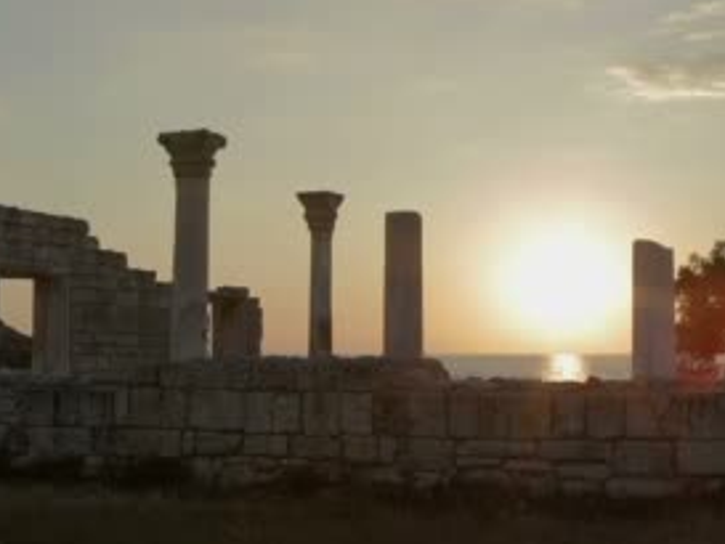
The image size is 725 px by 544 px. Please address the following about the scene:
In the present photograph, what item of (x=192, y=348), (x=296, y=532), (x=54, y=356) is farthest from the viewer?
(x=54, y=356)

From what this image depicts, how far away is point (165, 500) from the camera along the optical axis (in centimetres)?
1214

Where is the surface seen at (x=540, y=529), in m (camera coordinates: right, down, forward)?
(1.28, 1.86, 10.44)

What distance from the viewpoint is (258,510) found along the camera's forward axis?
11.4 meters

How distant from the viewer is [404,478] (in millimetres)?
12764

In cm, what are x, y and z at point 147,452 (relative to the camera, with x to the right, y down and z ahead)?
(-206, 173, 1382)

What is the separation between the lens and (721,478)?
38.7 ft

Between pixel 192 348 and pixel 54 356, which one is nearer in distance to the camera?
pixel 192 348

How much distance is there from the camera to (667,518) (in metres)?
11.3

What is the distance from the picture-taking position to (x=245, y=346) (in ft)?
97.8

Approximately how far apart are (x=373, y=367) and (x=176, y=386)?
2.02 m

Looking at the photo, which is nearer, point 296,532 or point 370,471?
point 296,532

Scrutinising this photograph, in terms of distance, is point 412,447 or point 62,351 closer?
point 412,447

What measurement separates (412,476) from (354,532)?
2585 millimetres

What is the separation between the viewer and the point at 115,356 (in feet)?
80.4

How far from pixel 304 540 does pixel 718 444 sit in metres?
3.96

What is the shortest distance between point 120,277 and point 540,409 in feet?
44.0

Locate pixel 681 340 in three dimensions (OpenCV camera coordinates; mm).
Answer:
(7813, 1691, 35411)

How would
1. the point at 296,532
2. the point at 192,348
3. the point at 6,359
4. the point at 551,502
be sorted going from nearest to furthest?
the point at 296,532 < the point at 551,502 < the point at 192,348 < the point at 6,359

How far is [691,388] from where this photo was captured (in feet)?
39.6

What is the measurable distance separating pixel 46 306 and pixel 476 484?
12.4 meters

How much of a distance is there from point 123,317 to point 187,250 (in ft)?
18.7

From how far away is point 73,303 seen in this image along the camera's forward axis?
2335 centimetres
